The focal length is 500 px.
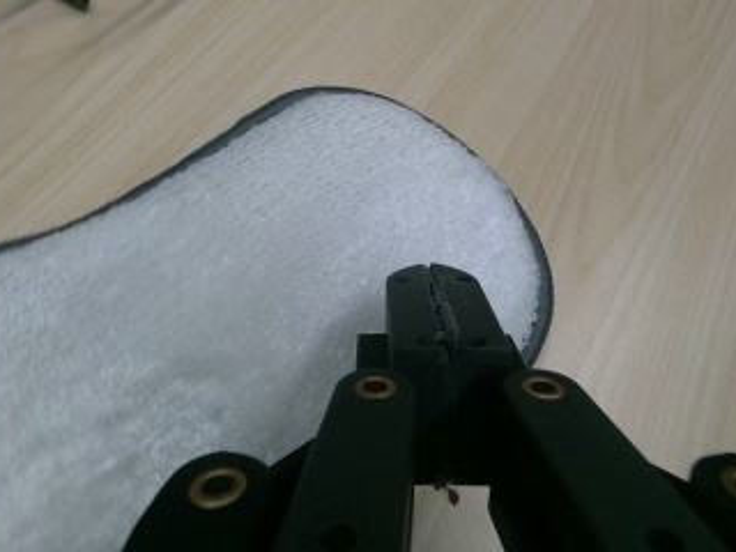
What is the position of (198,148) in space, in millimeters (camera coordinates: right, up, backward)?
(-50, 38, -150)

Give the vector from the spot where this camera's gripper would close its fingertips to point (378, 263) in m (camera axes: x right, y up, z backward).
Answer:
(-0.010, 0.011, -0.027)

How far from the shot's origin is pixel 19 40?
0.160m

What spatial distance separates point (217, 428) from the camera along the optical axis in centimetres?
11.8

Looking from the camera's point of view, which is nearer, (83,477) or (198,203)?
(83,477)

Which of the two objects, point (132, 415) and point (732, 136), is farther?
point (732, 136)

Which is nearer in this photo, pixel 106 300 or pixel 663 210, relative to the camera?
pixel 106 300

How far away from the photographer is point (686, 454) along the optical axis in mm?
127

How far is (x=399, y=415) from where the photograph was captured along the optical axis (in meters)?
0.065

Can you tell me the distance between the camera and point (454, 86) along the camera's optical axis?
17.2 cm

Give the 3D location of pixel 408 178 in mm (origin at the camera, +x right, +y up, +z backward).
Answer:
(12, 30, -153)

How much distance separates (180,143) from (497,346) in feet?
0.381

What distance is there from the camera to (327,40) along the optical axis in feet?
0.575

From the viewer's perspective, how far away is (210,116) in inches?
6.12

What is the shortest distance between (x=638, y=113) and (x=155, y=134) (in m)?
0.164

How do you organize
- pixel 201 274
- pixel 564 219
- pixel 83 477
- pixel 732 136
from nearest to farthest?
pixel 83 477
pixel 201 274
pixel 564 219
pixel 732 136

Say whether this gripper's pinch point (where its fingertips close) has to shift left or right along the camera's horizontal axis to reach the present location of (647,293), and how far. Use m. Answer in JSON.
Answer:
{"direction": "right", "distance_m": 0.070}

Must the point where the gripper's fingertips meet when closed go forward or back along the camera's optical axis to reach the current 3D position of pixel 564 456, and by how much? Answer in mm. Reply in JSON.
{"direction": "back", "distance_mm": 57}

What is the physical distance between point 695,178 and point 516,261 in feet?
0.259

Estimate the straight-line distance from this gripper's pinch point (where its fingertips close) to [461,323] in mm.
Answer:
29

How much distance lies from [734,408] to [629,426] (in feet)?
0.109

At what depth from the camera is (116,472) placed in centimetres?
11.2

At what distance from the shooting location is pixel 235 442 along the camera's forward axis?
11.7cm

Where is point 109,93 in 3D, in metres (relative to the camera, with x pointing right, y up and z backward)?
(-0.079, 0.056, -0.155)

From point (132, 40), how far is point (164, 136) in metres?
0.042

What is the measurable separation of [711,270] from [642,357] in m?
0.042

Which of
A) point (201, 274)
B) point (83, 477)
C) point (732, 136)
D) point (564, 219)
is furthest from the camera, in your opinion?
point (732, 136)
